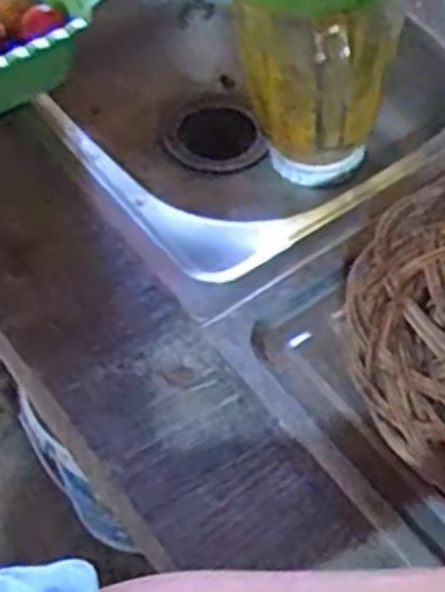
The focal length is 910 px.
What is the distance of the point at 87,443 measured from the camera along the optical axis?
0.561 meters

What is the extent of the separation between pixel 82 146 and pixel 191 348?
0.672ft

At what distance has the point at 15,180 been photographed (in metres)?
0.685

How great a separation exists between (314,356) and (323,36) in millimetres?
248

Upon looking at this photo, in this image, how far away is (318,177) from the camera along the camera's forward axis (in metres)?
0.841

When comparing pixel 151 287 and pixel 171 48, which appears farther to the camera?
pixel 171 48

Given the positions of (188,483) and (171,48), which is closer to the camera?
(188,483)

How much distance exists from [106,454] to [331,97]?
32.7cm

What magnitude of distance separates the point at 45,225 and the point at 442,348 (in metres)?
0.298

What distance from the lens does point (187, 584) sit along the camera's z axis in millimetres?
382

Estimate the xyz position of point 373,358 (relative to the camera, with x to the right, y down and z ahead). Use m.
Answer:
(0.086, 0.036, 0.515)

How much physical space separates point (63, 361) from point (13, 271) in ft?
0.277

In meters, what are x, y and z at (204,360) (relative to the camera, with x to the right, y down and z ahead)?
(-0.011, 0.041, 0.585)

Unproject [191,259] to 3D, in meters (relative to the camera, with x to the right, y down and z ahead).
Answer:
(-0.021, -0.026, 0.640)

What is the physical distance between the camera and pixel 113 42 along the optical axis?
3.103 feet

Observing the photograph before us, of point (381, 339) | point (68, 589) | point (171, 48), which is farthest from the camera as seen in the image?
point (171, 48)

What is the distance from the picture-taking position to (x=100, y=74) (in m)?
0.922

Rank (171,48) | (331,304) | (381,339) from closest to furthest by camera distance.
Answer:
(381,339) < (331,304) < (171,48)

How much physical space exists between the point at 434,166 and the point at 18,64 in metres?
0.317

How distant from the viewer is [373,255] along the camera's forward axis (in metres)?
0.557

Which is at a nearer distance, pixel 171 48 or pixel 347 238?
pixel 347 238

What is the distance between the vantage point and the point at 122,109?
35.43 inches

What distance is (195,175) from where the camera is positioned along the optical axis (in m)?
0.860
